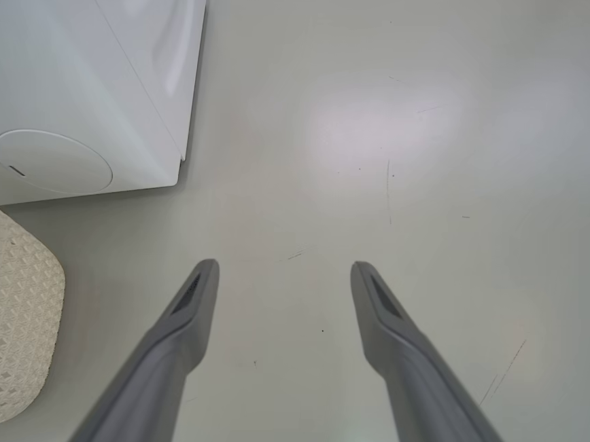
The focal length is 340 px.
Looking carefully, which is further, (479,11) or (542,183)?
(479,11)

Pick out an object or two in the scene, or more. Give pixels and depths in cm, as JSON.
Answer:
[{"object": "round cover", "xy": [51, 161], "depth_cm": 29.3}, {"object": "washing machine", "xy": [9, 60], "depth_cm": 19.9}, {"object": "basket", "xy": [16, 297], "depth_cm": 24.3}]

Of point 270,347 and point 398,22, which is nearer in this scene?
point 270,347

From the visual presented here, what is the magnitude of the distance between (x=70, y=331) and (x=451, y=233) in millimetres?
373

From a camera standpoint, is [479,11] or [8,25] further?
[479,11]

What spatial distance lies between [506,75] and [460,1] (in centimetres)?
15.0

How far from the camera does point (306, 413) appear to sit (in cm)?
25.9

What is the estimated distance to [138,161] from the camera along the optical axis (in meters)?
0.30

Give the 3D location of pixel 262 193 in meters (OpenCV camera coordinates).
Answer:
(-0.034, -0.029, 0.350)

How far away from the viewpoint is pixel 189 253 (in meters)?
0.33

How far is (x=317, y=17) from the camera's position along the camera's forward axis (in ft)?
1.54

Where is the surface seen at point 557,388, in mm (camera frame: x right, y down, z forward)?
(192, 123, 249)

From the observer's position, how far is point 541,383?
0.824 ft

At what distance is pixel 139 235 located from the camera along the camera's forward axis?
34.6cm

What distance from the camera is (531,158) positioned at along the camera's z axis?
334 mm

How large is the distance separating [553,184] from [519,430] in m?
0.22

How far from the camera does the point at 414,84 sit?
1.296 ft

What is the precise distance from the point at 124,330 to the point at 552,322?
14.40 inches
